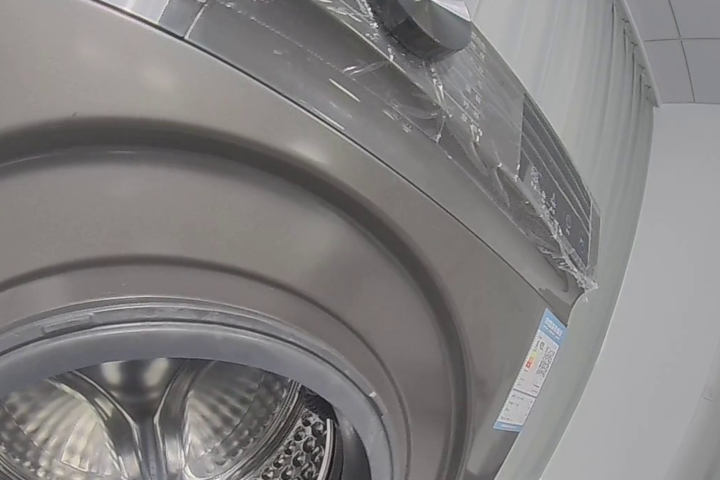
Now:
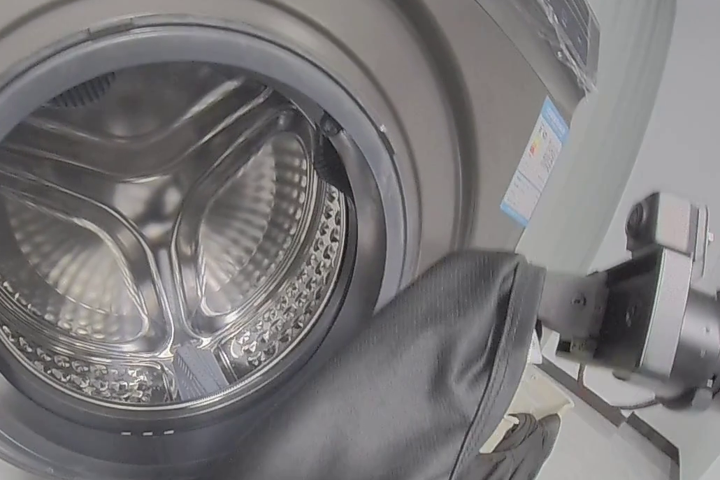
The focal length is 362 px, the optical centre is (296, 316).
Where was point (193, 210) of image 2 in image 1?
[181, 383]
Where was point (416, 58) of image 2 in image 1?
[412, 311]
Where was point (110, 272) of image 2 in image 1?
[92, 433]
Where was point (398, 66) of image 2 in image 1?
[391, 322]
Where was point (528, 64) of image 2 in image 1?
[529, 285]
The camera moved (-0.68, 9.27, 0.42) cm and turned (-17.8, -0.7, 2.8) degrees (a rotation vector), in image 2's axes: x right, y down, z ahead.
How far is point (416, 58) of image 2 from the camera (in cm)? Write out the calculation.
In image 1: (412, 311)
Lens distortion: too large to triangulate
Depth ~ 19.1 cm
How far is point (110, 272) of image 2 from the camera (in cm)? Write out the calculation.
In image 1: (92, 433)
Lens distortion: too large to triangulate
Depth ~ 46.9 cm
